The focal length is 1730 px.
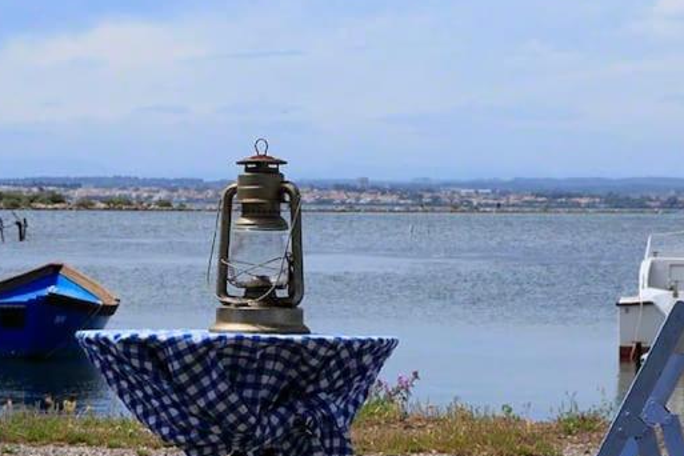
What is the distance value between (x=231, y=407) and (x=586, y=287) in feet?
174

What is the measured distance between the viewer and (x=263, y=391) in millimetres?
5067

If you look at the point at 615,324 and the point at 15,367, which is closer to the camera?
the point at 15,367

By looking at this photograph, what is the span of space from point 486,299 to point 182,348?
45.3 metres

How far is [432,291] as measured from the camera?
54.0 meters

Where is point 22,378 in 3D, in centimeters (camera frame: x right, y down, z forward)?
(-531, 248, 2841)

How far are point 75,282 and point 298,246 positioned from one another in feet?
87.5

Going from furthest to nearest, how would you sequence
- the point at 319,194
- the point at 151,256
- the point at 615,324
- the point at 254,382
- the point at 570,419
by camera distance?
1. the point at 151,256
2. the point at 615,324
3. the point at 570,419
4. the point at 319,194
5. the point at 254,382

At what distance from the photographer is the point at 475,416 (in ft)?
46.7

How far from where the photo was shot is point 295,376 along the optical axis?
516 centimetres

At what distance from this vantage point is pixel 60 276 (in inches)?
1270

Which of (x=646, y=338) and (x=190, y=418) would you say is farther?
(x=646, y=338)

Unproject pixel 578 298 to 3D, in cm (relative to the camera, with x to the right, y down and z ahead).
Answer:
(696, 207, 5142)

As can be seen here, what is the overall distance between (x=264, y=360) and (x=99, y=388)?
73.1ft

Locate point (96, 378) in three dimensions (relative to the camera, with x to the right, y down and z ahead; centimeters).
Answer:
(-407, 249, 2852)

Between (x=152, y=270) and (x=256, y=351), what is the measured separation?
59.0 metres

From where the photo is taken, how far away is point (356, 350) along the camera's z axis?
17.0 feet

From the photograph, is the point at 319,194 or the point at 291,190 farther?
the point at 319,194

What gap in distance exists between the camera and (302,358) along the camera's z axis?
5.12 metres

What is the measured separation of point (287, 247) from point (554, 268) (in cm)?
6573

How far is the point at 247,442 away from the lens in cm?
513

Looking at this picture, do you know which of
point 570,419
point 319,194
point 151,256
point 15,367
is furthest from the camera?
point 151,256

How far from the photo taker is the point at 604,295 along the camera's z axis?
174 feet
